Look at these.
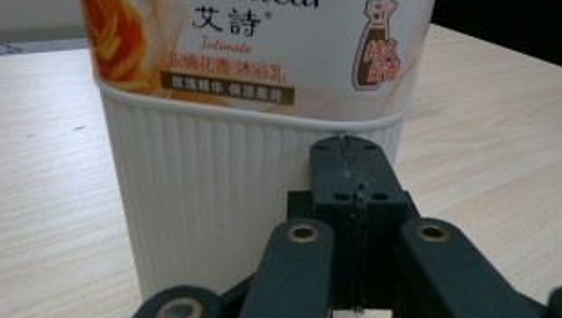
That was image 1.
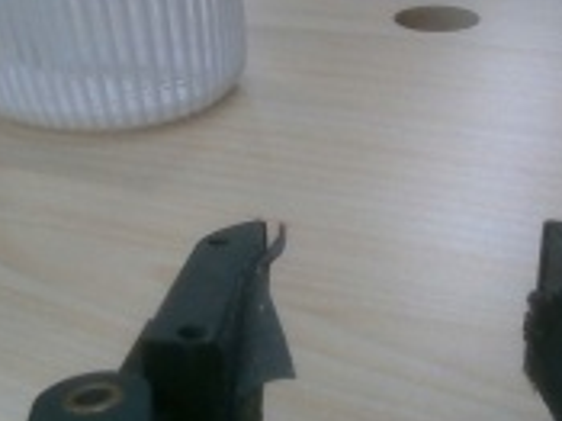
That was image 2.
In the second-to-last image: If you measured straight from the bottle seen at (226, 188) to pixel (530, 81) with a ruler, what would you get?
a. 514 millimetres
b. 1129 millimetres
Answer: a.
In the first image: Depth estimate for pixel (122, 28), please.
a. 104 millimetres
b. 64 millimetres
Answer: a.
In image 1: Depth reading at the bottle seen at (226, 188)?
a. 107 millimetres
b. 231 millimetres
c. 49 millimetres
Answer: a.
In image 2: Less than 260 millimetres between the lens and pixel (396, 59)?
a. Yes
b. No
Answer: b.
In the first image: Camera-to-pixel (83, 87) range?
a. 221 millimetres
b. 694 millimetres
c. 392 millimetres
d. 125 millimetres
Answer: c.
